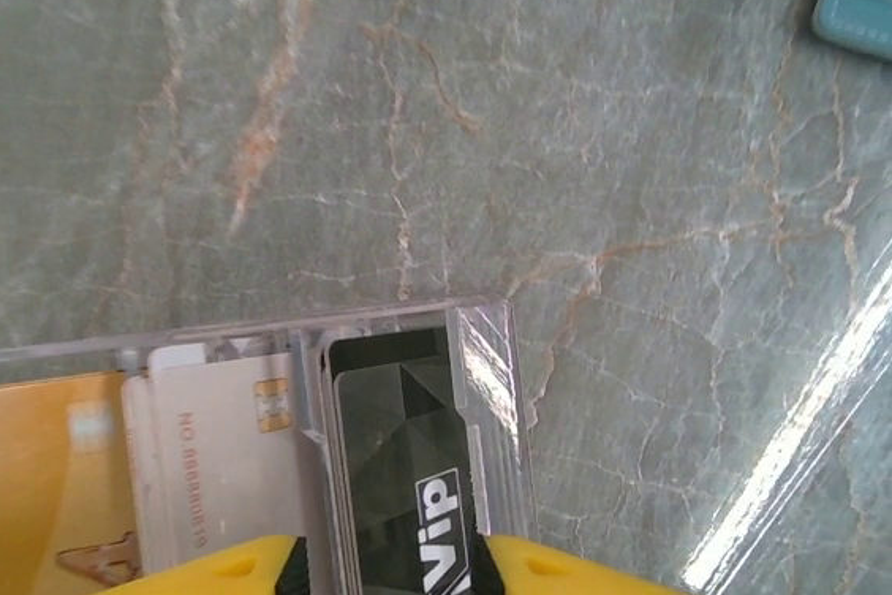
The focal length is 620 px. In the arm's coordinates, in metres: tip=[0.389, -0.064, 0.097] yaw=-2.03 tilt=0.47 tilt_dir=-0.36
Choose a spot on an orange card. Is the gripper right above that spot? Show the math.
Orange card: at (27, 492)
Spot straight below the gripper: (401, 491)
Gap right in the picture ≈ -0.074 m
Gap up in the picture ≈ 0.005 m
Picture right, in the arm's axes = (cos(yaw), sin(yaw)) = (cos(-2.03), sin(-2.03)) = (-0.443, -0.896)
Picture up, in the arm's axes = (-sin(yaw), cos(yaw)) = (0.896, -0.443)
Move = gap right * picture right + gap up * picture up = -0.074 * (-0.443, -0.896) + 0.005 * (0.896, -0.443) = (0.037, 0.064) m
Target = tip + move = (0.389, -0.064) + (0.037, 0.064) = (0.426, 0.000) m
Distance to move = sqrt(0.037^2 + 0.064^2) = 0.074 m
Lined up (within 0.02 m)? 0.074 >= 0.02, so no
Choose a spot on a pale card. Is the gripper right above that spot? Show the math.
Pale card: at (223, 459)
Spot straight below the gripper: (401, 491)
Gap right in the picture ≈ -0.036 m
Gap up in the picture ≈ 0.010 m
Picture right, in the arm's axes = (cos(yaw), sin(yaw)) = (cos(-2.03), sin(-2.03)) = (-0.443, -0.896)
Picture up, in the arm's axes = (-sin(yaw), cos(yaw)) = (0.896, -0.443)
Move = gap right * picture right + gap up * picture up = -0.036 * (-0.443, -0.896) + 0.010 * (0.896, -0.443) = (0.025, 0.028) m
Target = tip + move = (0.389, -0.064) + (0.025, 0.028) = (0.414, -0.036) m
Distance to move = sqrt(0.025^2 + 0.028^2) = 0.038 m
Lined up (within 0.02 m)? 0.038 >= 0.02, so no
